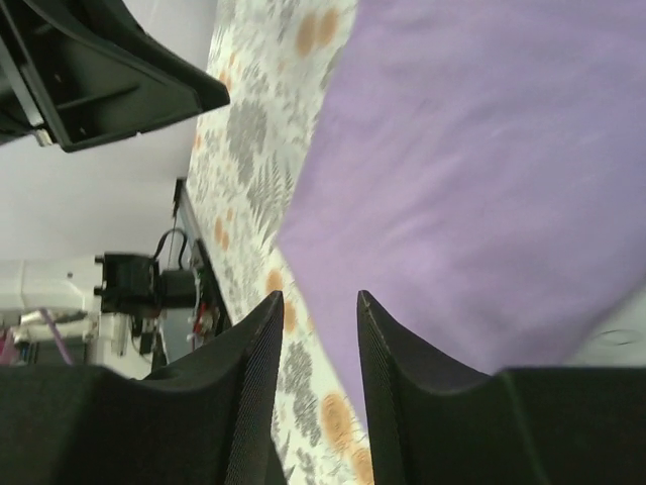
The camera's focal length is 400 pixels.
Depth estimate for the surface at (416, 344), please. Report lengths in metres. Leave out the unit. 0.092
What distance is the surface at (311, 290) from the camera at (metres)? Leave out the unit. 0.328
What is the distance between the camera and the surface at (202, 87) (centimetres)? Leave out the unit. 24.0
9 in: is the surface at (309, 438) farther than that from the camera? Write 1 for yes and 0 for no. 1
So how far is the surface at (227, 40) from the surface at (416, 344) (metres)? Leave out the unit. 0.600
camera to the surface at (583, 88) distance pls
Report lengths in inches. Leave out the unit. 5.9
